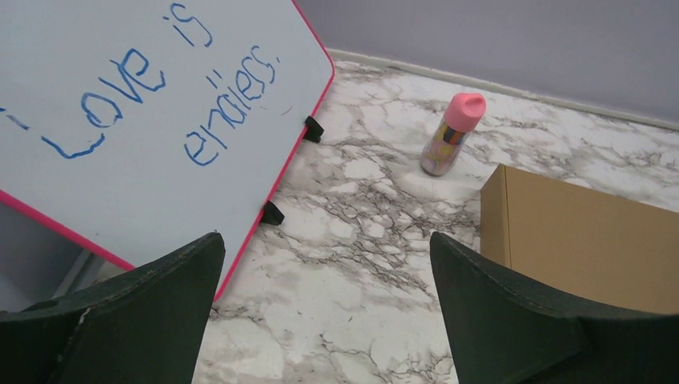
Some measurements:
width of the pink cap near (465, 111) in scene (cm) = 4.0
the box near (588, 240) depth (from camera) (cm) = 40.0
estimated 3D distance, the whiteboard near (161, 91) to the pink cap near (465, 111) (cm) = 32.5
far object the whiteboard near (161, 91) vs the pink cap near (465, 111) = pink cap
